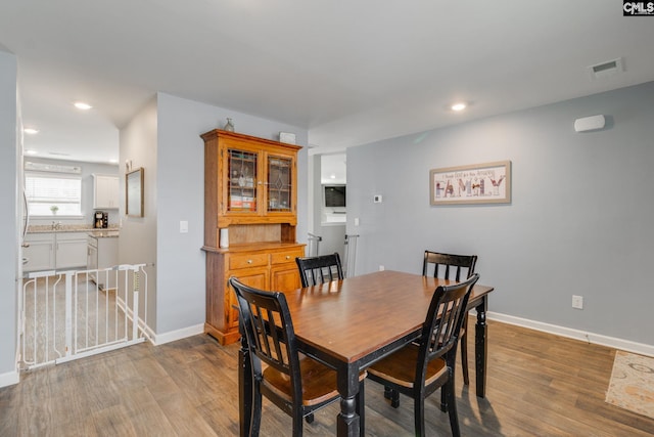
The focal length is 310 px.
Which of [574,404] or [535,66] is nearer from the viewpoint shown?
[574,404]

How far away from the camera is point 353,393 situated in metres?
1.17

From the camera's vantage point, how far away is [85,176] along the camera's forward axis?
6879mm

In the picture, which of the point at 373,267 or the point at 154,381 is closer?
the point at 154,381

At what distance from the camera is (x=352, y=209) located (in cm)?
519

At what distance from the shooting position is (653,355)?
2.71 m

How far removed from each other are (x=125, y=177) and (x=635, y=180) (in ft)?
17.7

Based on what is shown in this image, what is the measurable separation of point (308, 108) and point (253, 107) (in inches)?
23.1

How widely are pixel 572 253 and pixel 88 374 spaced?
4.44 meters

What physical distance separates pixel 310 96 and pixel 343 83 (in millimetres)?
447

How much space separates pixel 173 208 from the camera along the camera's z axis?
3.07 meters

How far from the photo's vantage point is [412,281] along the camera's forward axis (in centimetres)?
233

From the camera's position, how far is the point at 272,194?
11.7 feet

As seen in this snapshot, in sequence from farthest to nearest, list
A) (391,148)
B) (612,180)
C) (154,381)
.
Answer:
1. (391,148)
2. (612,180)
3. (154,381)

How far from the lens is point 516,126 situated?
136 inches

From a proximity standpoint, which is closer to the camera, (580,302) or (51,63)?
(51,63)

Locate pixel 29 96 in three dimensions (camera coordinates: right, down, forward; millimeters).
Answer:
(-2951, -1205, 3107)

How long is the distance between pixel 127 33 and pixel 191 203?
1577 millimetres

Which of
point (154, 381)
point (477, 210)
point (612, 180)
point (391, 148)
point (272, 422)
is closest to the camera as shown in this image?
point (272, 422)

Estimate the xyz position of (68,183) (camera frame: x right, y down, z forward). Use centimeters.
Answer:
(-556, -75, 676)

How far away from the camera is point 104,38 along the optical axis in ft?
6.78

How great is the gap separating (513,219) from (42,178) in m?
8.56

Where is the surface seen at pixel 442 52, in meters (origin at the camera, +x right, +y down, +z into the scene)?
(0.82, -1.17, 2.22)
